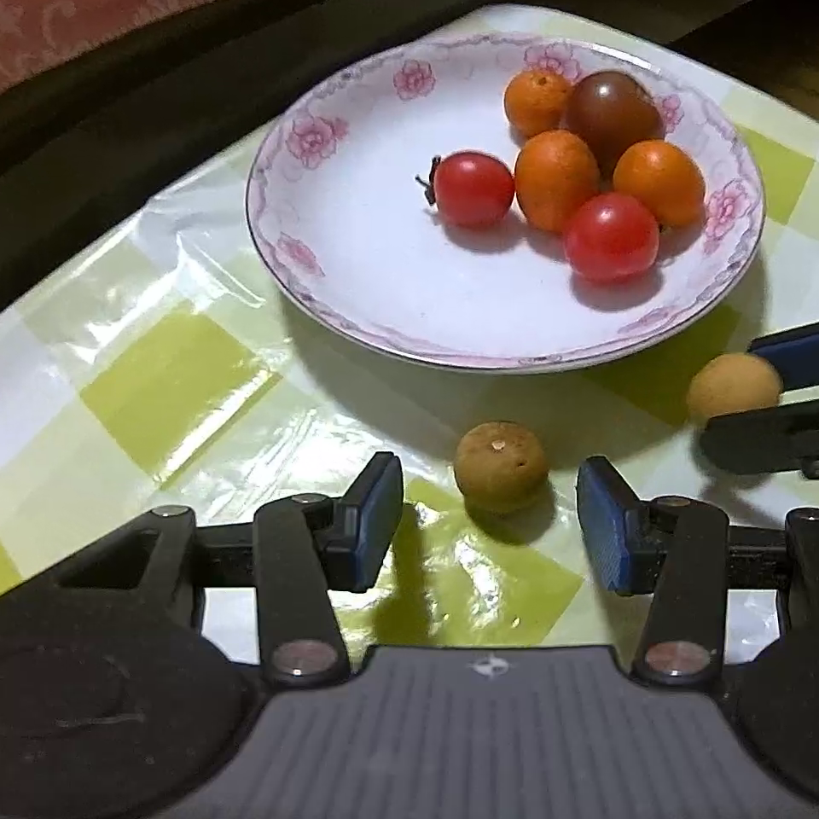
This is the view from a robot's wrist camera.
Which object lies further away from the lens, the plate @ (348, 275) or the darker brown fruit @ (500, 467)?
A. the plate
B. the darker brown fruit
A.

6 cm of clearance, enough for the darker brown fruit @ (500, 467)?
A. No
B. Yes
B.

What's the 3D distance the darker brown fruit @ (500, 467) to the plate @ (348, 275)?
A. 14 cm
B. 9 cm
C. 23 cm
B.

